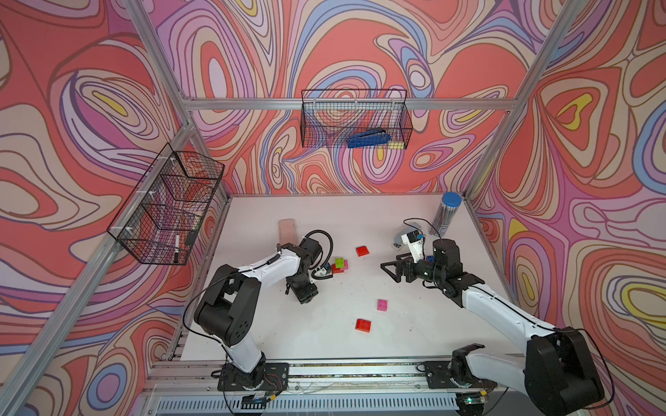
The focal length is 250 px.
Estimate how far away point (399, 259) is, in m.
0.862
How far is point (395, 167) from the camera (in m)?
1.160
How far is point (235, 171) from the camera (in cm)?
115.9
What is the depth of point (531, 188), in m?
0.858
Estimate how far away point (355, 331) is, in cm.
84.0
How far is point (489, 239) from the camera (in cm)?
111.6
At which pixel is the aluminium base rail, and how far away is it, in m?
(354, 386), 0.742 m
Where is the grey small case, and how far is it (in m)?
(395, 246), 1.029 m
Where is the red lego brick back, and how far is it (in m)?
(361, 251), 1.004 m
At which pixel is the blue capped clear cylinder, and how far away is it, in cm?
(451, 200), 92.9 cm
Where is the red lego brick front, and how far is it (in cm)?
(364, 325), 83.1 cm
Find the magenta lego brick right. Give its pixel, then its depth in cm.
(383, 305), 87.4 cm
